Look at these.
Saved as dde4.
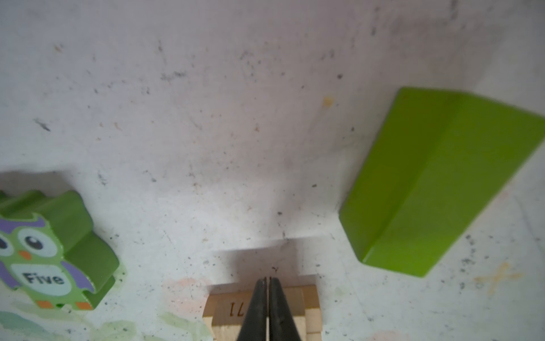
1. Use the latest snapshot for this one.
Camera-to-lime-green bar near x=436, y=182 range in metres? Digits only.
0.058
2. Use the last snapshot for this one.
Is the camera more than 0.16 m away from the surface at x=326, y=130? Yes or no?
no
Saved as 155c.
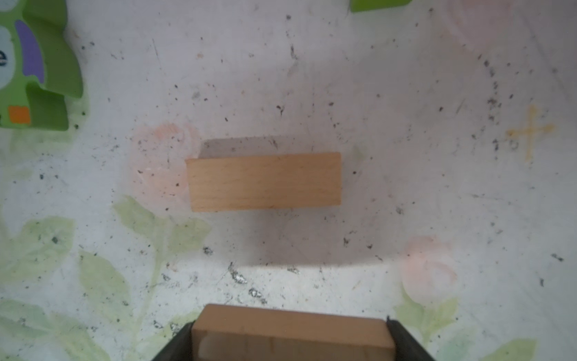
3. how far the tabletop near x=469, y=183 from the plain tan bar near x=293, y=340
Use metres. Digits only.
0.124
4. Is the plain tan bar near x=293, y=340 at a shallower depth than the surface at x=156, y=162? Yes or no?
yes
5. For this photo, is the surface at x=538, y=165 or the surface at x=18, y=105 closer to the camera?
surface at x=18, y=105
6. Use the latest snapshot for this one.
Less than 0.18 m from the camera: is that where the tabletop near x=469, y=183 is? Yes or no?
yes
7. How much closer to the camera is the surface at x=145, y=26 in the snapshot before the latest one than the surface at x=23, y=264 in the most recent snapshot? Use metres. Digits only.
0.063
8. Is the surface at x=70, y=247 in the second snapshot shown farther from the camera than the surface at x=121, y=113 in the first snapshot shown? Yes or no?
yes
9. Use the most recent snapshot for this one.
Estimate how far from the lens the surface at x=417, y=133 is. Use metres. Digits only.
0.127
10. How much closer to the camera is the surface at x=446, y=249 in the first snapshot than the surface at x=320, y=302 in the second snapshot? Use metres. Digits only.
0.065
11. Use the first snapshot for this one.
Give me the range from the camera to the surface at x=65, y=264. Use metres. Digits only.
0.099
